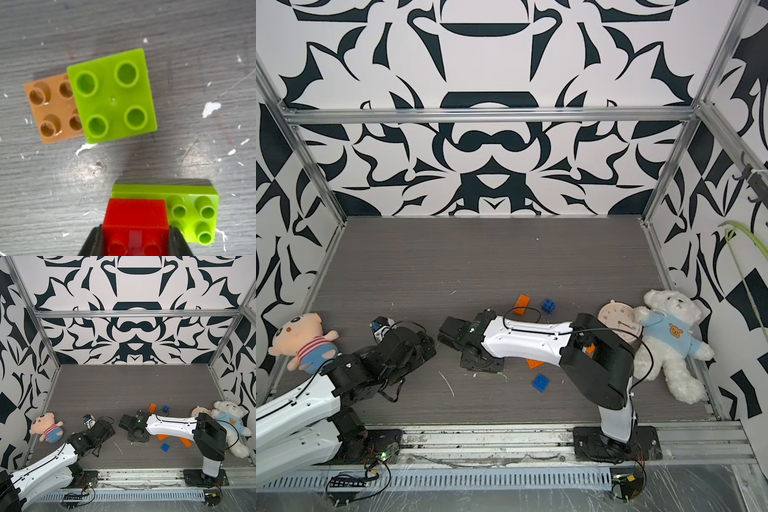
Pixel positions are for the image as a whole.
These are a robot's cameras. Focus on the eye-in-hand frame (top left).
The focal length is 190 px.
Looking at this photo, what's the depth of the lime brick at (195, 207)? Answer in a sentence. Its depth is about 0.104 metres.
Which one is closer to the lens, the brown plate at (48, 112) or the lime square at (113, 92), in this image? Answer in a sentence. The nearer one is the lime square.
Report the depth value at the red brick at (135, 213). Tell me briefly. About 0.095 metres.
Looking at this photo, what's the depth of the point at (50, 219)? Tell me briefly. Estimated at 0.130 metres.
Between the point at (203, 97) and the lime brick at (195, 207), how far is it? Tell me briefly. approx 0.058 metres
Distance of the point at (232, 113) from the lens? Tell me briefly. About 0.098 metres.
